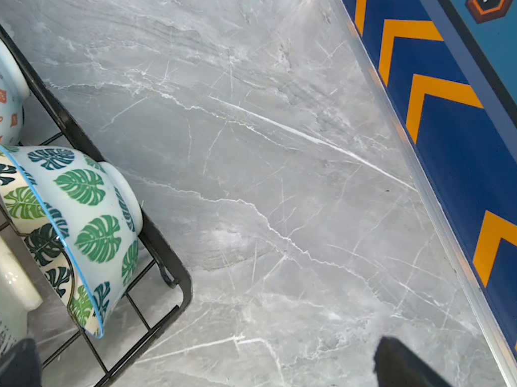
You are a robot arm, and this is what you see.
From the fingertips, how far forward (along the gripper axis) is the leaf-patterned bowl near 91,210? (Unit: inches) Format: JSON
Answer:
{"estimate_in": 3.3}
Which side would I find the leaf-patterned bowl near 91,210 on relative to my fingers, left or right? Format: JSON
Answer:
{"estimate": "left"}
